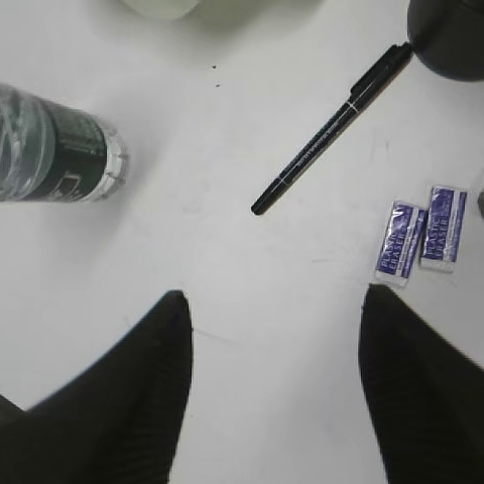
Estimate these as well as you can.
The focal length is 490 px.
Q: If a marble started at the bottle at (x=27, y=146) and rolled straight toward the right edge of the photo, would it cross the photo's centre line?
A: Yes
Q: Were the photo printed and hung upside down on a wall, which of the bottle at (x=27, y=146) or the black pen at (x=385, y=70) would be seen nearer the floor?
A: The black pen
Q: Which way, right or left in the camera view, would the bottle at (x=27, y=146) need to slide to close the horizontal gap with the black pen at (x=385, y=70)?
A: Right
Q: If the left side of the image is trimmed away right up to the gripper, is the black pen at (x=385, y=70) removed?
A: No
